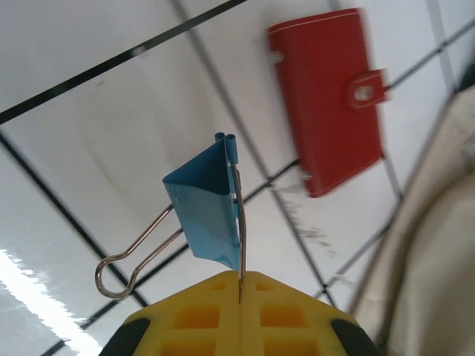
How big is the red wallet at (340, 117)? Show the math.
Real size ≈ 10.3 cm
Edge pixels: (315, 15), (355, 175)
Size in the image = sqrt((355 - 315)^2 + (175 - 15)^2) = 165 px
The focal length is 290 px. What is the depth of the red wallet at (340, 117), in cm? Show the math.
Distance = focal length * real size / size in the image = 290 * 10.3 / 165 = 18.1 cm
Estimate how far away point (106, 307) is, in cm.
15.1
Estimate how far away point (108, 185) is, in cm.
14.4
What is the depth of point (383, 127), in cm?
22.5
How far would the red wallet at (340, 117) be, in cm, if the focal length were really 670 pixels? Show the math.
Distance = focal length * real size / size in the image = 670 * 10.3 / 165 = 41.8 cm
